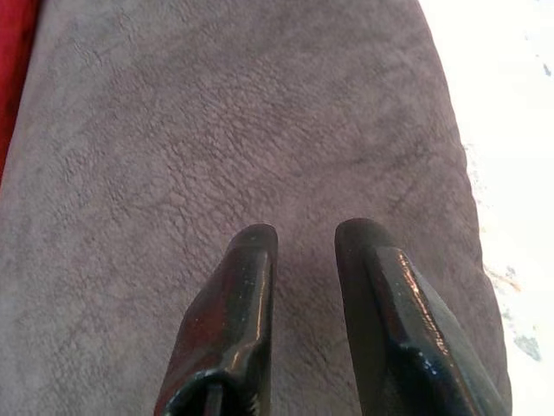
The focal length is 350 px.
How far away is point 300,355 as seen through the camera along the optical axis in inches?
4.73

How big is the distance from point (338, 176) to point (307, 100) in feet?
0.123

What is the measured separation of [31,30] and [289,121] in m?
0.174

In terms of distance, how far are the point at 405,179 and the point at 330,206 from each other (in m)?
0.035

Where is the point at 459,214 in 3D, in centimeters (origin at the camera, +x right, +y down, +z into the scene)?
(7.7, 0.4, 14.6)

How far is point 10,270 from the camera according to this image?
0.163 metres

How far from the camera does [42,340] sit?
14.1 cm

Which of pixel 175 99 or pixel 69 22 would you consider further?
pixel 69 22

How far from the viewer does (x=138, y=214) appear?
14.4 centimetres

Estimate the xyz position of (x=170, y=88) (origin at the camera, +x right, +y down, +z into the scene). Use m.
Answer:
(-0.048, -0.053, 0.160)

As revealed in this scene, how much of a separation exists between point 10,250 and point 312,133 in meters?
0.153

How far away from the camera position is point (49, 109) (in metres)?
0.182

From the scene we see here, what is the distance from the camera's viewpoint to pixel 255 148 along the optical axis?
146 millimetres

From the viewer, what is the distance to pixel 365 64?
162 mm

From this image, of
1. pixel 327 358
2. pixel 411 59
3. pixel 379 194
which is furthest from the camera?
pixel 411 59

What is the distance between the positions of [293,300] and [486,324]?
7.3 centimetres

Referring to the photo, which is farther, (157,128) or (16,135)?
(16,135)

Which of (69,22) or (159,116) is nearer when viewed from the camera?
(159,116)

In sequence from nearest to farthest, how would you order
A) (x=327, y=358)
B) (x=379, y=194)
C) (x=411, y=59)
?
(x=327, y=358) → (x=379, y=194) → (x=411, y=59)

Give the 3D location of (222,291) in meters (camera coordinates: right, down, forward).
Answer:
(-0.010, 0.017, 0.066)

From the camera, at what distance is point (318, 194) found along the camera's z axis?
13.9 cm

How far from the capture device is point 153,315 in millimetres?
133

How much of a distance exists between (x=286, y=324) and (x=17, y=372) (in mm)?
114
